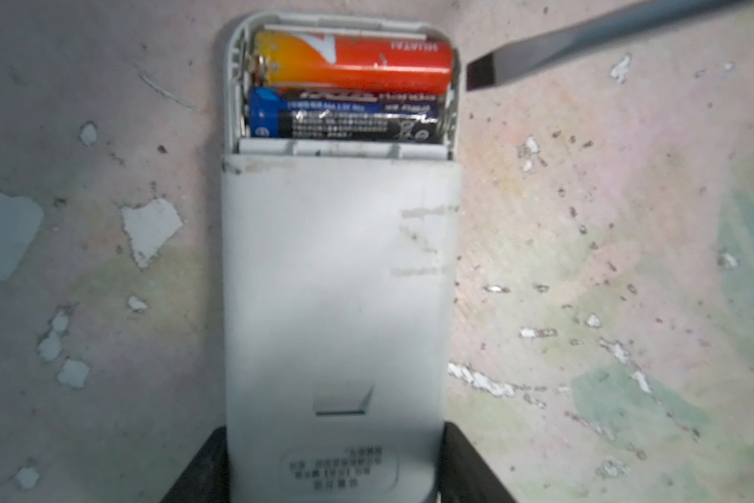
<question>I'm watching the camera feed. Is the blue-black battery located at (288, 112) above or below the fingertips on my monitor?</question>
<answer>above</answer>
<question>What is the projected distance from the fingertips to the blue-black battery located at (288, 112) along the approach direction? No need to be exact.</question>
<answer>about 2 centimeters</answer>
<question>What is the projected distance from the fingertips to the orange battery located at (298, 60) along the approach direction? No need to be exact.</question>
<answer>about 2 centimeters</answer>
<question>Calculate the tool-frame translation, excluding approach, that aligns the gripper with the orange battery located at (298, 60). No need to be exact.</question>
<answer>left 1 centimeter, then up 9 centimeters</answer>
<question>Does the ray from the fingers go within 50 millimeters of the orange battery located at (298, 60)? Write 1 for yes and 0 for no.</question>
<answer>0</answer>
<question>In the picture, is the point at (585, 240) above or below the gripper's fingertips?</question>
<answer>above</answer>
